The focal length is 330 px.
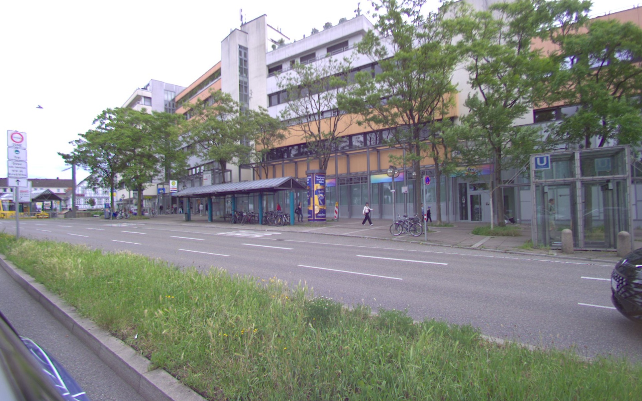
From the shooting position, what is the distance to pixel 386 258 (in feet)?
35.6

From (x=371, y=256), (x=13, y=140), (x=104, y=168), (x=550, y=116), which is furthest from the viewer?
(x=104, y=168)

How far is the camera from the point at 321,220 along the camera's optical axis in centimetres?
2516

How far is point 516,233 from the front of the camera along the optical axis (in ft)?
55.5

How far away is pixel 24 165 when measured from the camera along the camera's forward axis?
12230 mm

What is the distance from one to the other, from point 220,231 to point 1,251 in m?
14.6

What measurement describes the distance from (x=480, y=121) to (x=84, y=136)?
41896 mm

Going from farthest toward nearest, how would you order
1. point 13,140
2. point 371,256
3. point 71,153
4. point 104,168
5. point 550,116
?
point 104,168
point 71,153
point 550,116
point 13,140
point 371,256

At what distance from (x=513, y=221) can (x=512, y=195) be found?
395cm

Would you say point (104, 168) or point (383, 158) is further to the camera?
point (104, 168)

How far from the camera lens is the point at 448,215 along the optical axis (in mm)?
25693

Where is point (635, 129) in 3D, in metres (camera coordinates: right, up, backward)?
(12.05, 2.54, -12.57)

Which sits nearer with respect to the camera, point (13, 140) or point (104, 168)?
point (13, 140)

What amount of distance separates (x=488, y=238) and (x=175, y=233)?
60.7ft

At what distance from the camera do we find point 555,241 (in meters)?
14.1

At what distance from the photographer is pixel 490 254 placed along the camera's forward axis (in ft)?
39.4

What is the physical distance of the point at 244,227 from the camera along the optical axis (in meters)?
26.6

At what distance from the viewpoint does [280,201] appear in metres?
39.1

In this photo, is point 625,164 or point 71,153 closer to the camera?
point 625,164

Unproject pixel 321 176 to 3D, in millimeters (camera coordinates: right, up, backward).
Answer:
(417, 1680, -25333)

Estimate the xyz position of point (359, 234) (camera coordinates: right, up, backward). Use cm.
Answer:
(250, -195, -1910)

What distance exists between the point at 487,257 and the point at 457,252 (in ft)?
5.15

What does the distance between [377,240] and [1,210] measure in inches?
2698
